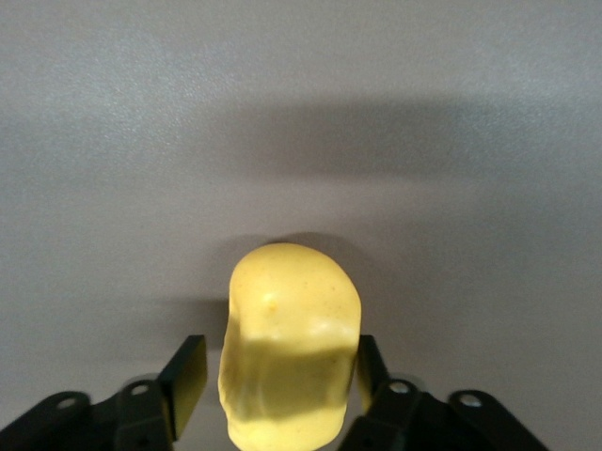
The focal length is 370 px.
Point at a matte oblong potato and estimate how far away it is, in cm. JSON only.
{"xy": [292, 340], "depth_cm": 12.7}
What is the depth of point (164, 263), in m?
0.163
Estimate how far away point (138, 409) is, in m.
0.102
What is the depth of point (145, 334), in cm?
17.3
